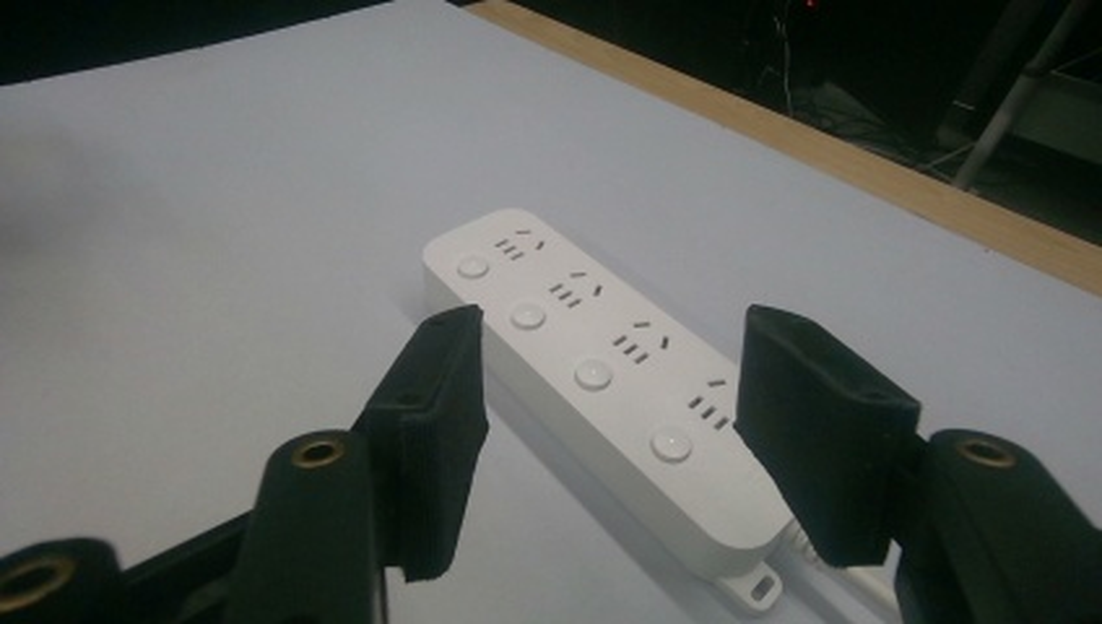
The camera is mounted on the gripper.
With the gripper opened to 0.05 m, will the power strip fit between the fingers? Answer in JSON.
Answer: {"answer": false}
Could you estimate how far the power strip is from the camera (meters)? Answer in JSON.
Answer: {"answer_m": 0.223}
